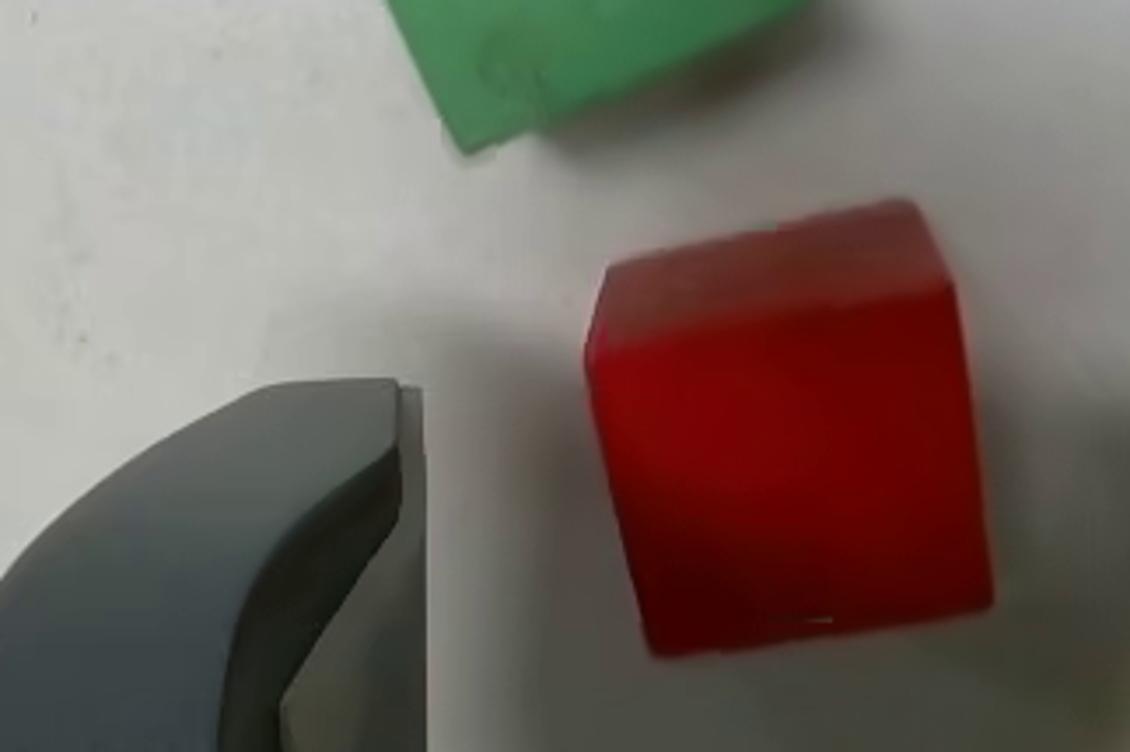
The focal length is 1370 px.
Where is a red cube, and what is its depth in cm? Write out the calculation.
Position in the image: (795, 445)
Edge pixels: (604, 459), (971, 402)
Size in the image = sqrt((971 - 604)^2 + (459 - 402)^2) = 371 px
Real size: about 3.9 cm
Depth = focal length * real size / size in the image = 1370 * 3.9 / 371 = 14.4 cm
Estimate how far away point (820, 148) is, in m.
0.169
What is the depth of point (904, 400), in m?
0.143
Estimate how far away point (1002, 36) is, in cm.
15.9
